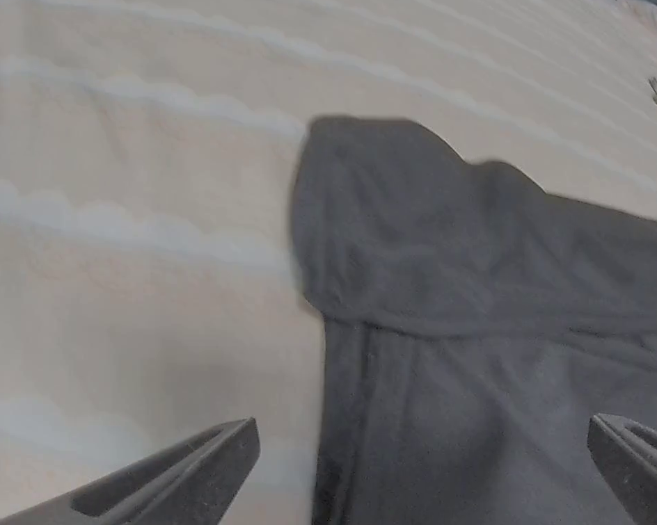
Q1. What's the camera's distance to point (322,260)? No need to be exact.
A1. Point (322,260) sits about 6 in away.

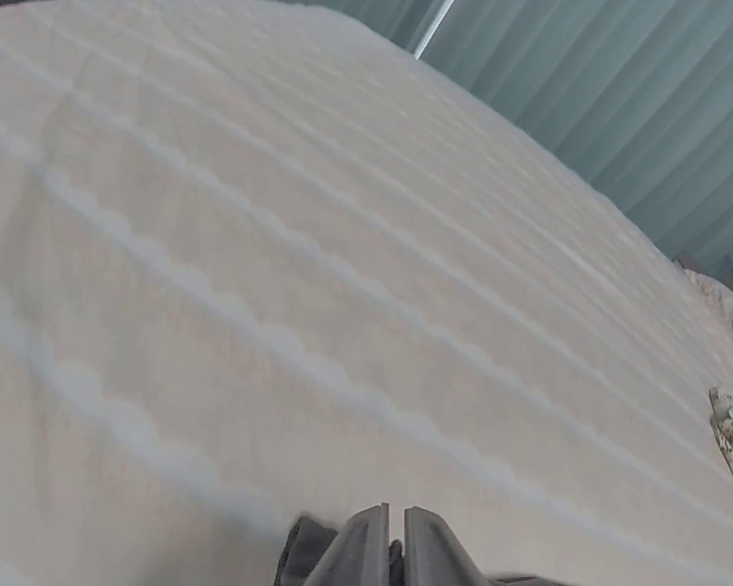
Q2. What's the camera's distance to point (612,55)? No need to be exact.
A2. Point (612,55) sits about 41 in away.

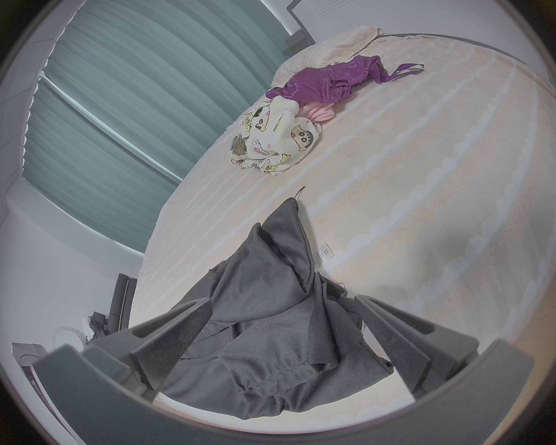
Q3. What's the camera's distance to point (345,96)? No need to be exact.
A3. Point (345,96) sits about 11 in away.

